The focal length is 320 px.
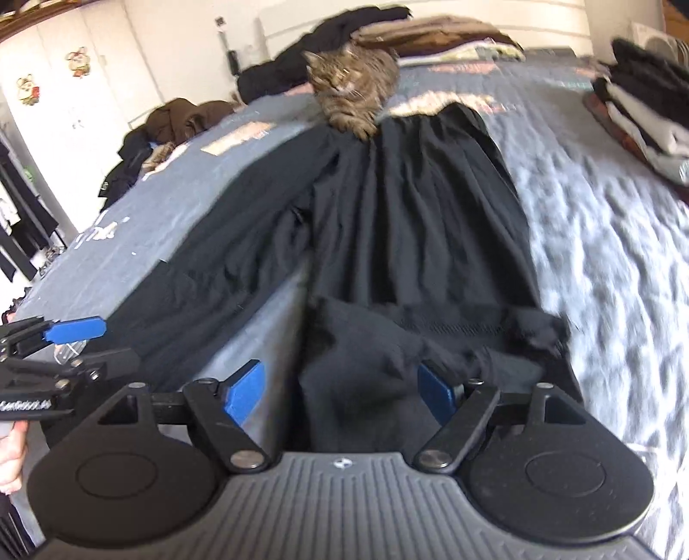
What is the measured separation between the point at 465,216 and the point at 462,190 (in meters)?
0.034

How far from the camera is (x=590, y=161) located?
29.4 centimetres

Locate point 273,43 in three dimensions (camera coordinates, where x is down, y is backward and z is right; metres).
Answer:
(-1.380, -1.386, -0.375)

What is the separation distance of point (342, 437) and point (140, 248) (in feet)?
1.469

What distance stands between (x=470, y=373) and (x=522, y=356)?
1.40 inches

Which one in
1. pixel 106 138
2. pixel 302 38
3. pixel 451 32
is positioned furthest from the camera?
pixel 106 138

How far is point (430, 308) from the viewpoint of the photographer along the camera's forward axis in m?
0.207

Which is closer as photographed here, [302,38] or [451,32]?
[451,32]

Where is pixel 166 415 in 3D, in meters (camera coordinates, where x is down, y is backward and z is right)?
(0.037, -0.079, -0.051)

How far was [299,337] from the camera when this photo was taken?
240 millimetres

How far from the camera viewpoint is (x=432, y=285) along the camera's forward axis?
0.235 meters

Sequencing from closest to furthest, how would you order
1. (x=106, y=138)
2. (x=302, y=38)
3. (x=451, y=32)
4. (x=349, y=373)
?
(x=349, y=373), (x=451, y=32), (x=302, y=38), (x=106, y=138)

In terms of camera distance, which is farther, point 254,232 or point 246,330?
point 254,232

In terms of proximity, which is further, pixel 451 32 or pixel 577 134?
pixel 451 32

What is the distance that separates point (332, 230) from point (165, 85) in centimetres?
252.0

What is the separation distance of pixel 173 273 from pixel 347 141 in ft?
1.086

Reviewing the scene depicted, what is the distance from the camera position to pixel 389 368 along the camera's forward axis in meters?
0.184

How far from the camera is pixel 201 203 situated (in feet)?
1.564

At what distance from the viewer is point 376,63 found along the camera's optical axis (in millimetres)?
631

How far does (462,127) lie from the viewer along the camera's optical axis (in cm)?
38.2

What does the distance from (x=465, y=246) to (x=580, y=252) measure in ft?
0.342

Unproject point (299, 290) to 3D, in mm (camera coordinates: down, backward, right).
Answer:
(1, -277, -36)

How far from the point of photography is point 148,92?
177.5cm
